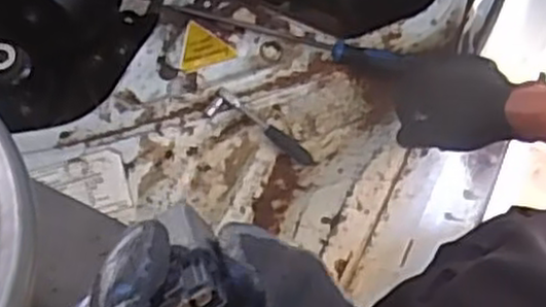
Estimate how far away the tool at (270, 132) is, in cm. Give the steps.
Opposite edges: (222, 89), (310, 166)
Actual size across the view ~ 12.8 cm
Apparent size = sqrt((310 - 222)**2 + (166 - 89)**2) = 117 px
Focal length ~ 750 px
Distance = focal length * actual size / apparent size = 750 * 12.8 / 117 = 82.1 cm
